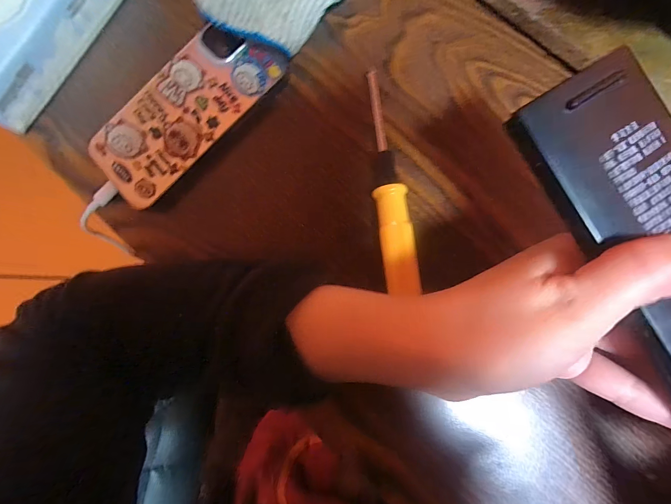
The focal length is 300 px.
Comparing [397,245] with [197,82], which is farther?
[197,82]

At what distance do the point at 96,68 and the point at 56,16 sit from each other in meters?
0.036

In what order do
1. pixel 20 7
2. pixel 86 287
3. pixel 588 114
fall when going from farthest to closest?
1. pixel 20 7
2. pixel 86 287
3. pixel 588 114

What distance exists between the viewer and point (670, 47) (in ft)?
0.586

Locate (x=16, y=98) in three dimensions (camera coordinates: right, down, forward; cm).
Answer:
(-21.7, -10.4, 20.7)

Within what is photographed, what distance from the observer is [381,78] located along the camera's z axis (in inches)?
8.11

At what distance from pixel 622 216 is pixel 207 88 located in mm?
234

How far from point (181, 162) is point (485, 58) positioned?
0.696 ft

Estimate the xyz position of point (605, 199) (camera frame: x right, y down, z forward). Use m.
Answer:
(0.090, -0.018, 0.101)

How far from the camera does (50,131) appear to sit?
22.5cm

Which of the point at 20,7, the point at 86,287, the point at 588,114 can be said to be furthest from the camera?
the point at 20,7

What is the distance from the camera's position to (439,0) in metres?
0.207

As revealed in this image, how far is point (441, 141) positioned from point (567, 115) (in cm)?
9.9

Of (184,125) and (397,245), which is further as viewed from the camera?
(184,125)

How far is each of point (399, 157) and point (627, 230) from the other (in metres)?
0.125

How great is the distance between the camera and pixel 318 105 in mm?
210

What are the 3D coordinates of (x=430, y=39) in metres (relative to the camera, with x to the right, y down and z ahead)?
(0.064, -0.143, 0.205)

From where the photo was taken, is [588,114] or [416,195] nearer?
[588,114]

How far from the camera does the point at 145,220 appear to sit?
0.208 m

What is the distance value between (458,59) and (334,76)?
8.2cm

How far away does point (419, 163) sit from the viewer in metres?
0.198

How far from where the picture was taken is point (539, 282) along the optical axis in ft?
0.346

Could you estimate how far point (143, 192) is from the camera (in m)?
0.204
